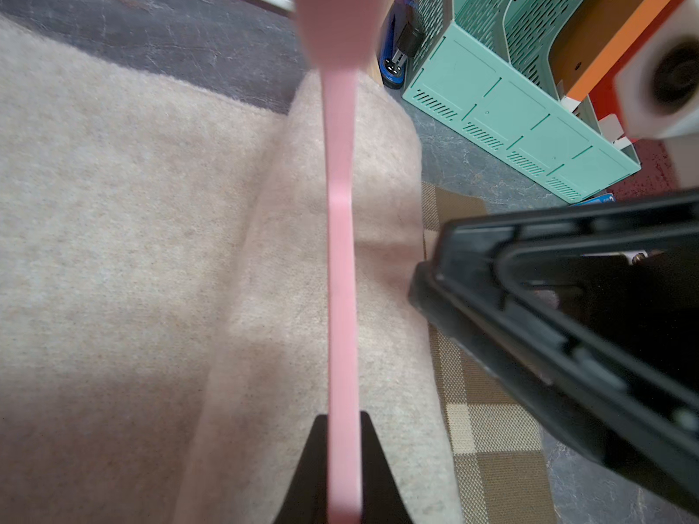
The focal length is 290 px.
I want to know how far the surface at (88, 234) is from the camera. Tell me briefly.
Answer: Close to 14.6 centimeters.
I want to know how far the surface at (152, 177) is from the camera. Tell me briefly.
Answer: Close to 17.0 centimeters.
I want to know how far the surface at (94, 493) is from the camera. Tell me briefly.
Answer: Close to 11.5 centimeters.
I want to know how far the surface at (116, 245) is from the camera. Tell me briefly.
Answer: Close to 14.9 centimeters.
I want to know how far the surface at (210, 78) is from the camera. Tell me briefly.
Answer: Close to 25.0 centimeters.
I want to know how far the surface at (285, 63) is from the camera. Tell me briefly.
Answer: Close to 29.9 centimeters.
